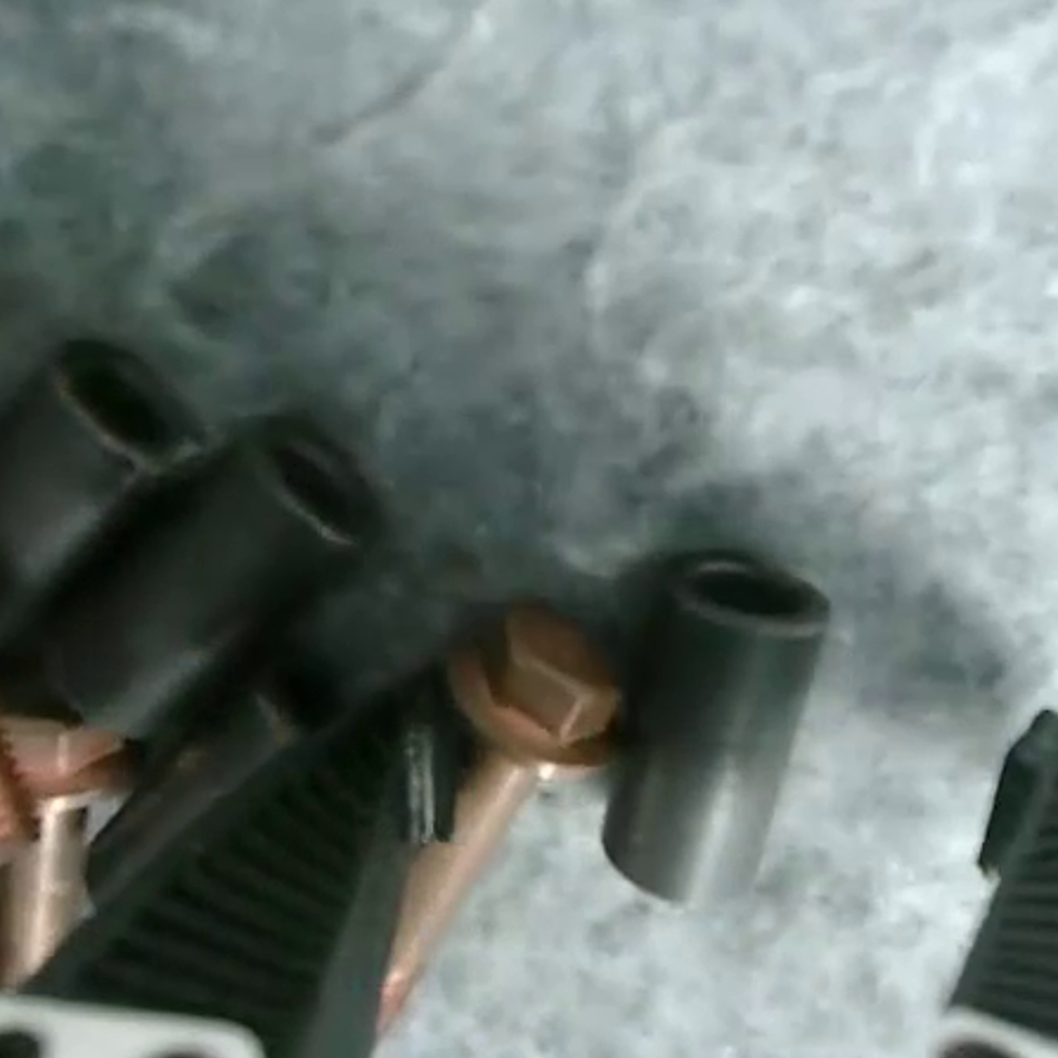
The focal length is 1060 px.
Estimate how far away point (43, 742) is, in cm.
11.1
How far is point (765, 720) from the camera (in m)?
0.105
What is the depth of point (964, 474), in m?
0.107
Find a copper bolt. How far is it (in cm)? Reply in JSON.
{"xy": [545, 687], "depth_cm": 10.8}
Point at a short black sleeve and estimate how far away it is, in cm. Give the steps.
Location: (711, 727)
Opposite edges: (652, 894), (751, 560)
Size in the image = √((751 - 652)² + (894 - 560)²) = 348 px
True size ≈ 3.6 cm
Distance from the camera = focal length · true size / size in the image = 1060 · 3.6 / 348 = 11.0 cm
